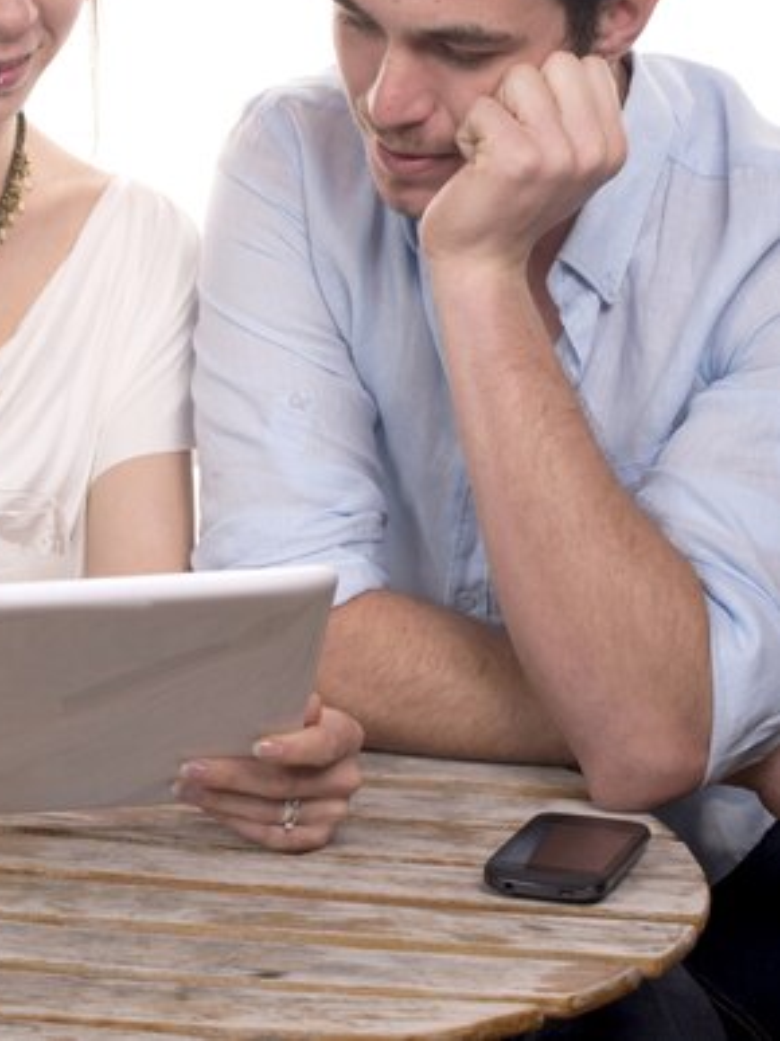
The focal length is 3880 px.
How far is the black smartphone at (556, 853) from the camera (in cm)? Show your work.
Edges: (492, 854), (637, 864)
Physical size parallel to the image plane ≈ 8.0 cm
Size in pixels = √((637 - 492)² + (864 - 854)²) = 145 px
Depth = focal length · physical size / size in pixels = 3880 · 8.0 / 145 = 214.1 cm
